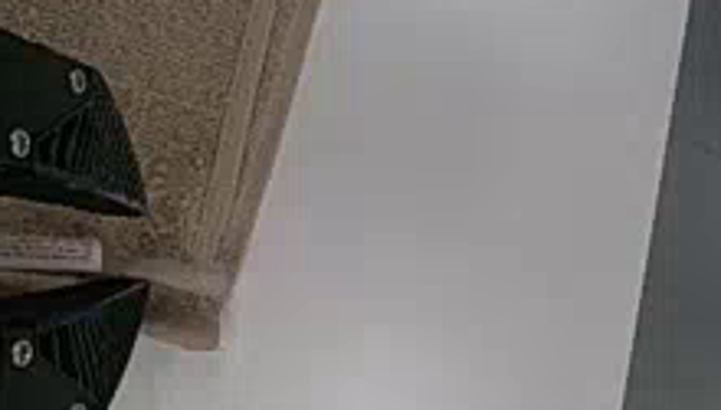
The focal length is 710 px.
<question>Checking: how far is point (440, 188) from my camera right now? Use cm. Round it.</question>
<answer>29 cm.</answer>
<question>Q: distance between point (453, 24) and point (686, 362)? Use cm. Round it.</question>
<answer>160 cm.</answer>
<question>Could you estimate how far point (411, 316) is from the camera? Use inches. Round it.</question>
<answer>11 in.</answer>
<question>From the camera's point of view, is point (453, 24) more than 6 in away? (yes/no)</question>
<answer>Yes.</answer>
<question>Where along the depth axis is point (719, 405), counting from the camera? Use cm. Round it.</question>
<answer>170 cm.</answer>
